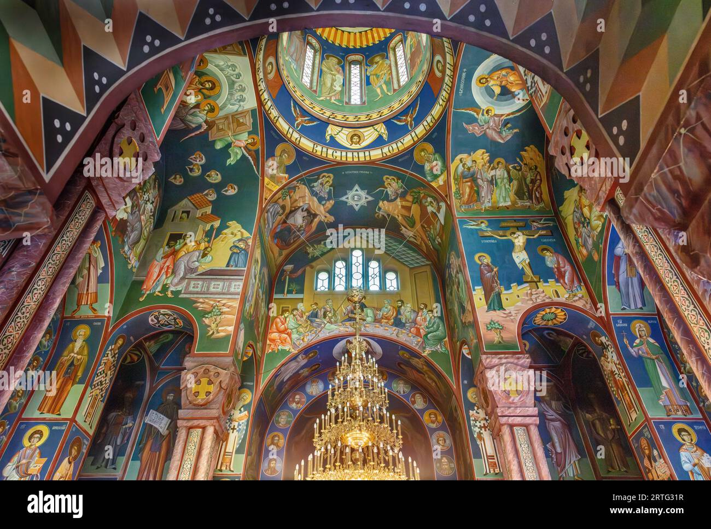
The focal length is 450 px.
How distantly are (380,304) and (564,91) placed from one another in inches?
353

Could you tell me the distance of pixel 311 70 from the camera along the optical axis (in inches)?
528

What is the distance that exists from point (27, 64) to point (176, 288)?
6.76 m

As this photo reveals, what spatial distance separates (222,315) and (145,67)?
5.97 meters

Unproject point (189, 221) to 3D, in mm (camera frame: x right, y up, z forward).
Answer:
(-4226, 1086, 11484)

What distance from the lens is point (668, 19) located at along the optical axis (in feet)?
13.9

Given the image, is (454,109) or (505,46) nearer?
(505,46)

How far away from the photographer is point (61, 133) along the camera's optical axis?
15.9 ft

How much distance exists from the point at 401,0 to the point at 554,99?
10.8ft

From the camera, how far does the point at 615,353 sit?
958cm

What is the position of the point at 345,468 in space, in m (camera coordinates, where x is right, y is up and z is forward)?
(-0.22, -4.48, 9.90)

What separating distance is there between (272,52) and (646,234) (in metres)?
9.19

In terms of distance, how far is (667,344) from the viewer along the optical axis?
8992 millimetres

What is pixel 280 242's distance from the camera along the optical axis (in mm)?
13781

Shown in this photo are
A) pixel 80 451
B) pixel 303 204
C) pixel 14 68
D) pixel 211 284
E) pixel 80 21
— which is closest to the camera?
pixel 14 68

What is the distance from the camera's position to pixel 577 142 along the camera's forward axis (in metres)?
6.87

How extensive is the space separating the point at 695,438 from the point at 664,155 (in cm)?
677

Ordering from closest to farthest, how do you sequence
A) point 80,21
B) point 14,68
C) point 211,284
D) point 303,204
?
point 14,68, point 80,21, point 211,284, point 303,204

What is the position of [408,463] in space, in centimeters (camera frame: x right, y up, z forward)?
(160, -595, 1351)

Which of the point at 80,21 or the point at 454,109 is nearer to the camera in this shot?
the point at 80,21

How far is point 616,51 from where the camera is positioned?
16.4 ft

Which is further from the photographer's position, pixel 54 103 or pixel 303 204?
pixel 303 204

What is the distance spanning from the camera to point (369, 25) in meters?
6.07
